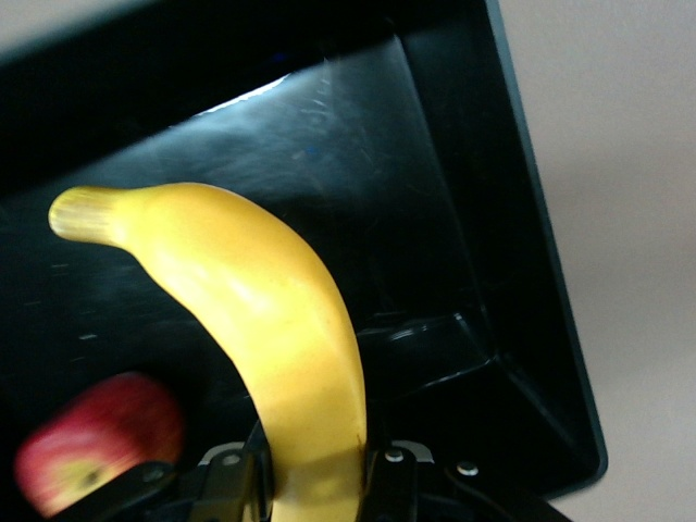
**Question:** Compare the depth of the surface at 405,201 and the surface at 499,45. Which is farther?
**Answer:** the surface at 405,201

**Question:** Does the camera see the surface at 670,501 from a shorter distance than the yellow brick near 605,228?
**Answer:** I'd need a view that shows the yellow brick, and this one doesn't.

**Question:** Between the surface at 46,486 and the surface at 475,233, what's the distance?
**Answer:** about 10.2 inches

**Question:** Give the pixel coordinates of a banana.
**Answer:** 261,315

